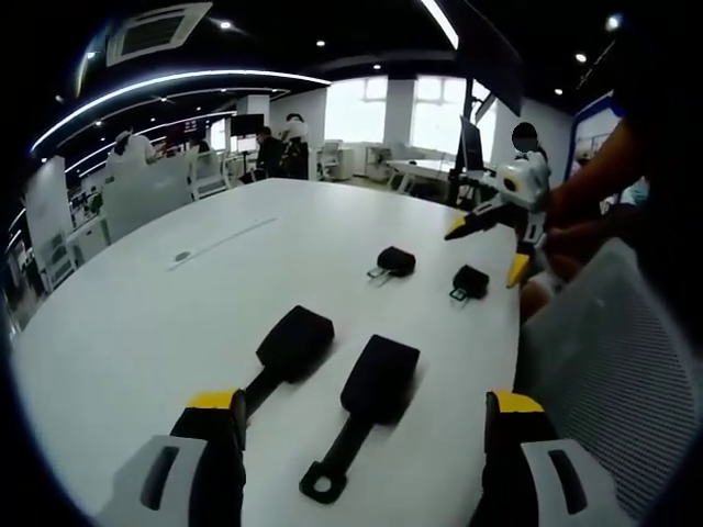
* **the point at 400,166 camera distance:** 1828 mm.
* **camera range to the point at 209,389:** 176 mm.
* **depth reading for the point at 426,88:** 3012 mm.
